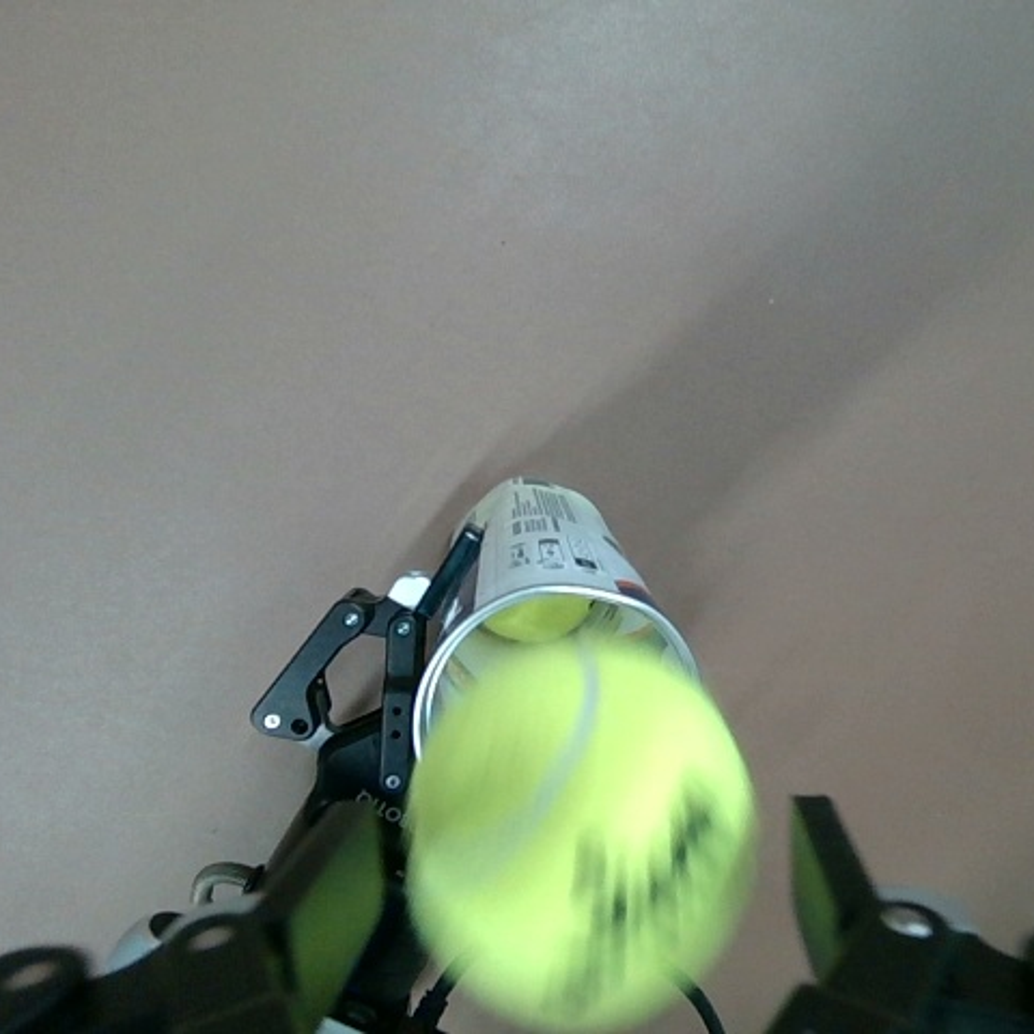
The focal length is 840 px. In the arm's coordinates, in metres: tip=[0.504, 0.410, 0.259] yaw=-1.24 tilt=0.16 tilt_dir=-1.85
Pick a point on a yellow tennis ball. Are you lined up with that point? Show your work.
Yellow tennis ball: at (584, 832)
Going straight down, the gripper lands at: (585, 823)
Offset right in the picture ≈ -0.001 m
Offset up in the picture ≈ 0.003 m
Picture right, in the arm's axes = (cos(yaw), sin(yaw)) = (cos(-1.24), sin(-1.24)) = (0.325, -0.946)
Picture up, in the arm's axes = (-sin(yaw), cos(yaw)) = (0.946, 0.325)
Move = offset right × picture right + offset up × picture up = -0.001 × (0.325, -0.946) + 0.003 × (0.946, 0.325) = (0.003, 0.002) m
New position = tip + move = (0.504, 0.410) + (0.003, 0.002) = (0.507, 0.412) m
Length of the move = √(0.003² + 0.002²) = 0.004 m
Lined up (within 0.02 m)? 0.004 < 0.02, so yes
